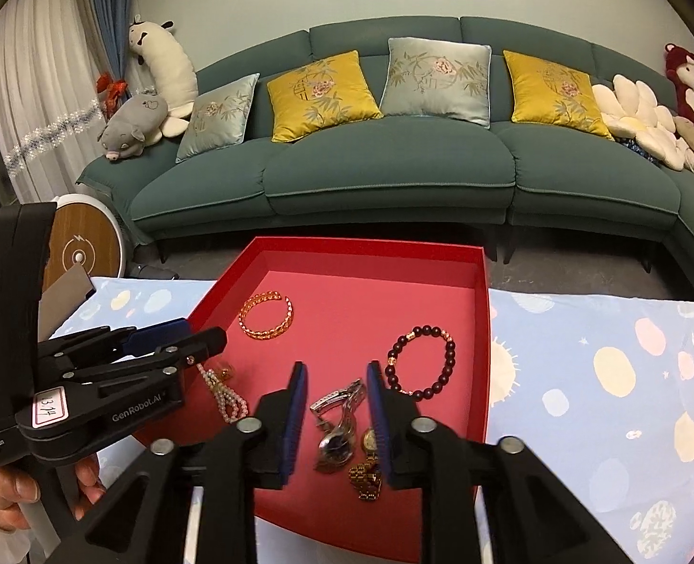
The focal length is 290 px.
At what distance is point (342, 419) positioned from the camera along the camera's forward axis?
18.8cm

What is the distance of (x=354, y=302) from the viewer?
0.929 feet

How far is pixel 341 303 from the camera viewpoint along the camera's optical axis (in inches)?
11.25

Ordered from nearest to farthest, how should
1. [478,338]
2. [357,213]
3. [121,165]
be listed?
[478,338], [357,213], [121,165]

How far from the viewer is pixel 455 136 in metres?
0.725

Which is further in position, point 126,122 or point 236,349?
point 126,122

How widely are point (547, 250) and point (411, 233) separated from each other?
1.702 feet

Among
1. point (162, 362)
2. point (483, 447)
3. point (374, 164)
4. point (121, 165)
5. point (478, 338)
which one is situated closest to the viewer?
point (483, 447)

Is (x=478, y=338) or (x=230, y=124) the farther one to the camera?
(x=230, y=124)

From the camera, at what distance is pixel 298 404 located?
0.092 meters

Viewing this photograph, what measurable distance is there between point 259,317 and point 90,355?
0.577 ft

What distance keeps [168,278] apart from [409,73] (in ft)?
4.136

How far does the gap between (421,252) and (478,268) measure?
5.5cm

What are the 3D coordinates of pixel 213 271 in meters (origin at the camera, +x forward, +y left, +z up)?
(1.114, 0.543, 0.045)

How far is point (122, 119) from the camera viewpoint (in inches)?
33.85

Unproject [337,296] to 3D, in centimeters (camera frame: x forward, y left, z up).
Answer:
(29.3, 0.9, -1.4)

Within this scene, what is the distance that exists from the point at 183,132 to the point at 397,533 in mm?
1626

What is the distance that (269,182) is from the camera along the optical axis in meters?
0.805

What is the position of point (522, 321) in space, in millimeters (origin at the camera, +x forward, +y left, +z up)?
(229, -158, -34)

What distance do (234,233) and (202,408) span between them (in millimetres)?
1256

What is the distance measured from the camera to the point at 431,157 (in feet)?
2.226

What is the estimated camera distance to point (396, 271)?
28.6 cm

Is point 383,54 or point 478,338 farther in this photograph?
point 383,54
